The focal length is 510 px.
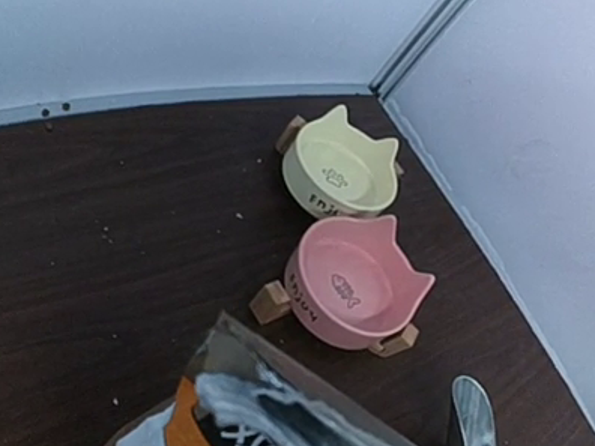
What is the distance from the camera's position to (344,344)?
17.47 inches

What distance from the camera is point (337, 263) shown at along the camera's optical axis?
0.495 m

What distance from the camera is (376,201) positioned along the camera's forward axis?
1.822ft

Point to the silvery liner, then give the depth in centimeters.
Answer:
(329, 440), 8.7 centimeters

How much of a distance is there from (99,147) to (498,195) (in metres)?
0.537

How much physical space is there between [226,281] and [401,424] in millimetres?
214

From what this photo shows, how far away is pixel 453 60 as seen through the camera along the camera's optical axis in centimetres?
71.0

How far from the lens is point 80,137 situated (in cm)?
47.8

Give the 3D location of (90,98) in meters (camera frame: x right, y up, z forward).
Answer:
(-0.231, 0.139, 0.522)

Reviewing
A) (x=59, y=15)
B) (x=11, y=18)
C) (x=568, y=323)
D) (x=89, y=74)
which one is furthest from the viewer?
(x=568, y=323)

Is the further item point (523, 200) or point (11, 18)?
point (523, 200)

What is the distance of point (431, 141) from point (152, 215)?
18.75 inches

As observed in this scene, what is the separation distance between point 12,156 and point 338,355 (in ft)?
1.198

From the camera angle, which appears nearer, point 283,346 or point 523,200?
point 283,346

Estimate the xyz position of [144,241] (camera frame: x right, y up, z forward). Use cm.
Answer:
(-13.9, -1.5, 44.5)

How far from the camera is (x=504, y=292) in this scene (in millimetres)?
636

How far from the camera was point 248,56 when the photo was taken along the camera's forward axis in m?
0.611

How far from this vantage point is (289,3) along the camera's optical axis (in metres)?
0.566
